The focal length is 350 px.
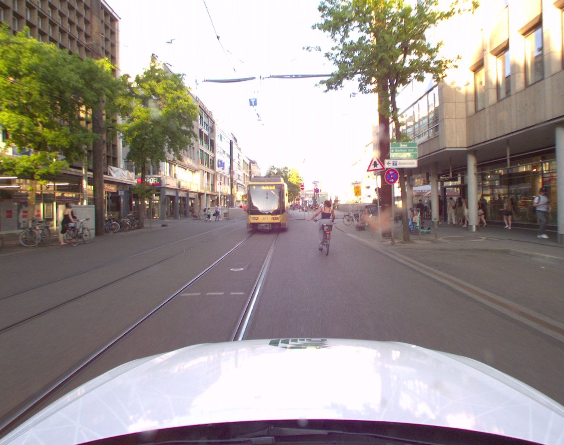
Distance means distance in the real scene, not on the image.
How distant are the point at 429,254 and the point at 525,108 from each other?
6.33 m

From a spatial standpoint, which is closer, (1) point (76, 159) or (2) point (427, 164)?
(1) point (76, 159)

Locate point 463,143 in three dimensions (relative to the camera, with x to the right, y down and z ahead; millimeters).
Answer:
(8371, -3620, 15892)

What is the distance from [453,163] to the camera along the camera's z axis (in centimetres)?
2153

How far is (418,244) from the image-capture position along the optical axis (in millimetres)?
12830

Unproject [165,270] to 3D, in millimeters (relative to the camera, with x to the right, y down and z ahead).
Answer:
(-2874, 1142, 8949)

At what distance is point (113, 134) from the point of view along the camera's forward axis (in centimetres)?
2465

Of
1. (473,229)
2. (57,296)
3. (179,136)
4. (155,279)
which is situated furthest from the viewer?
(179,136)

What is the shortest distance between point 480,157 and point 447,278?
14.5 metres

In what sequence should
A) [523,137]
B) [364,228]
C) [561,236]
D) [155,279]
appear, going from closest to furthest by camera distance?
[155,279] < [561,236] < [523,137] < [364,228]

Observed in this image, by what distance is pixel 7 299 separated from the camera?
6509 mm

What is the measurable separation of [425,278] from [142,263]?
749 centimetres

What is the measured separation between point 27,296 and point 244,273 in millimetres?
4124

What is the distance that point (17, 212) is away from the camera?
20154 mm

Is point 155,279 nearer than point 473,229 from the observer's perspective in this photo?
Yes

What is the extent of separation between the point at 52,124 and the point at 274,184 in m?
10.7

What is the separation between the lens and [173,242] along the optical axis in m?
16.3

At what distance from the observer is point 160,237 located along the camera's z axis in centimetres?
1870

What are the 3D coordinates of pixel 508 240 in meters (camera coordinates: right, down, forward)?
(8.23, 0.64, 12.61)

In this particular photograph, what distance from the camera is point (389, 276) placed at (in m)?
7.69

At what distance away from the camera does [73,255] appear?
39.2 feet

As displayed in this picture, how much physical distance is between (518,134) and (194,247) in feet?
42.1

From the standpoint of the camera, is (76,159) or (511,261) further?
(76,159)
